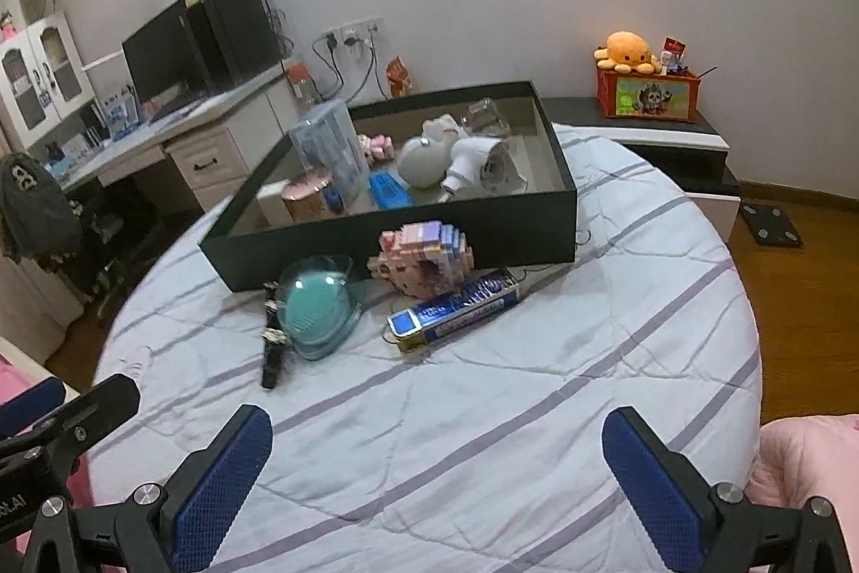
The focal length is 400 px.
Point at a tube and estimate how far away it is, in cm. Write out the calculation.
Position in the image: (455, 311)
Edge pixels: (444, 294), (459, 329)
Size in the image = sqrt((459 - 444)^2 + (329 - 294)^2) = 38 px
Physical size: about 2.2 cm
Distance = focal length * physical size / size in the image = 400 * 2.2 / 38 = 23.2 cm
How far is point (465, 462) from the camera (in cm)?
17.2
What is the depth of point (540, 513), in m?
0.147
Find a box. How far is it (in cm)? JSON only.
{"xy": [371, 234], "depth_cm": 24.8}
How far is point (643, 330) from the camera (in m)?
0.199
